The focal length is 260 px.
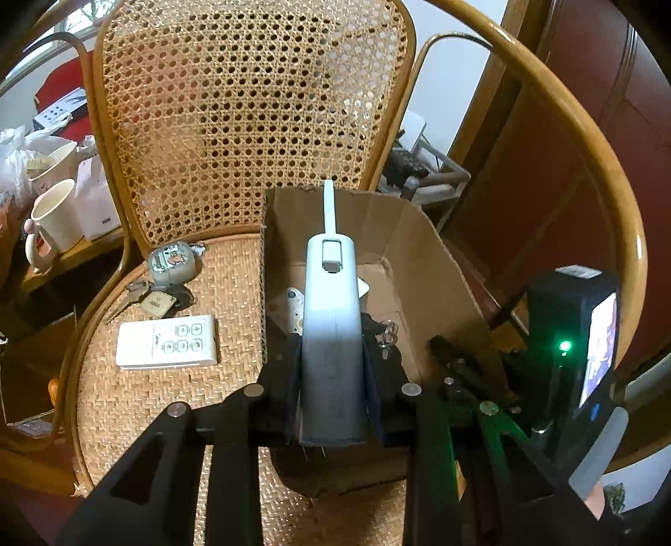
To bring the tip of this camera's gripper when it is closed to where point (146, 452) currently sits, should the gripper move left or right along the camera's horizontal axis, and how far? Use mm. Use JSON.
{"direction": "left", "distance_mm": 52}

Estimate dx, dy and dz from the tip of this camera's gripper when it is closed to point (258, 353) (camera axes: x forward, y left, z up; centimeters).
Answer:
(10.6, 7.1, -4.1)

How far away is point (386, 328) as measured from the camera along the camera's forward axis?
26.9 centimetres

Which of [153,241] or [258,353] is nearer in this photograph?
[258,353]

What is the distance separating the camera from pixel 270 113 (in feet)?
0.792

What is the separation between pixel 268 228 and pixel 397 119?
207mm

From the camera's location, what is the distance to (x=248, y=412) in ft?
0.216

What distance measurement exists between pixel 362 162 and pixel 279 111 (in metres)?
0.119

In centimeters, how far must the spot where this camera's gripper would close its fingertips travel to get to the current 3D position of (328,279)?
3.3

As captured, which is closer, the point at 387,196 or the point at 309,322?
the point at 309,322

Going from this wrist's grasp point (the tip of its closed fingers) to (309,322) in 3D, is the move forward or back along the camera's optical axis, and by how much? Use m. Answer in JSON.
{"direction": "back", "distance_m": 0.018}

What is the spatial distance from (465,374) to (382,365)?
101 millimetres

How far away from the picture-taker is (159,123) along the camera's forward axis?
0.197m

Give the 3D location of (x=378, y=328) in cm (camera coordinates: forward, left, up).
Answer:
(26.6, -4.9, -5.6)

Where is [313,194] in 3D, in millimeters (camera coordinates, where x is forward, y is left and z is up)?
(248, 18, 79)

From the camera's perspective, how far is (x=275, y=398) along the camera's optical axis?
76 mm

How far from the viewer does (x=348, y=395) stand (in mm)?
92

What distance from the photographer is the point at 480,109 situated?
2.031ft

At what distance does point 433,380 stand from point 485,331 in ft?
0.263

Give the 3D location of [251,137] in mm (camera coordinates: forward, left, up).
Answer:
(255, 92, 155)

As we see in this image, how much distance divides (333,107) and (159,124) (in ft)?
0.652

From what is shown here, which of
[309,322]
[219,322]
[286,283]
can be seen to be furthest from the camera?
[286,283]

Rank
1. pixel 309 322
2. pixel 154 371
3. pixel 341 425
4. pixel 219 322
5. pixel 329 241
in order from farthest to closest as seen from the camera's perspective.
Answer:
pixel 219 322, pixel 154 371, pixel 329 241, pixel 309 322, pixel 341 425

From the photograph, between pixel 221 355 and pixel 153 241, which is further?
pixel 153 241

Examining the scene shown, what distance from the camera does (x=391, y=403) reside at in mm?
74

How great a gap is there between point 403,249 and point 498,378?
176 millimetres

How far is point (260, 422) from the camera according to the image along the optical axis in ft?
0.219
